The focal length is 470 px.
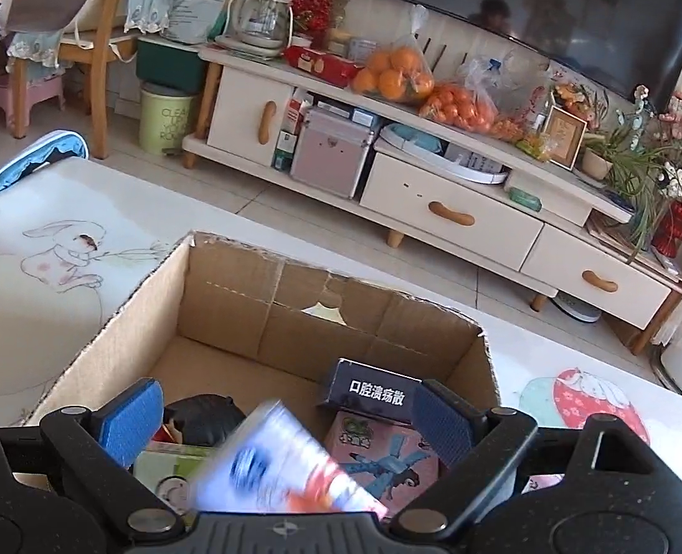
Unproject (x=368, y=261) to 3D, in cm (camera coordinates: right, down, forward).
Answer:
(7.6, -4.3, 130.3)

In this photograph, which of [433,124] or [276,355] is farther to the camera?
[433,124]

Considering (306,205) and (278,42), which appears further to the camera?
(306,205)

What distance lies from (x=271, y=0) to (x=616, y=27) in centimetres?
106.2

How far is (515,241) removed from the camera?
1.295 meters

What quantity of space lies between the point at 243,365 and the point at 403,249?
43.60 inches

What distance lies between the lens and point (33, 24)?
101.7 cm

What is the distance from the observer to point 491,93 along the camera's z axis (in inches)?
49.44

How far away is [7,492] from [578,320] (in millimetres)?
1592

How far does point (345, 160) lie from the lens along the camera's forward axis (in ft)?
4.210

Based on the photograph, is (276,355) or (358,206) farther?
(358,206)

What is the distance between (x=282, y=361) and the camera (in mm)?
342

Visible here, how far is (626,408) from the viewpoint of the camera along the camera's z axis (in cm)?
44.2

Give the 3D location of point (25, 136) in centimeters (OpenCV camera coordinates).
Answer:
(-107.1, -49.6, 128.8)

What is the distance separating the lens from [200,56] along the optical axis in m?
1.222

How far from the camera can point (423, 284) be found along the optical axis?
1.301 meters

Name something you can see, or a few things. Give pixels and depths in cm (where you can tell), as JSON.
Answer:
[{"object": "cardboard box", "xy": [440, 340], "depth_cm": 32.4}, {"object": "tissue pack", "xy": [278, 470]}]

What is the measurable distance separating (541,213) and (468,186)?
0.237 metres
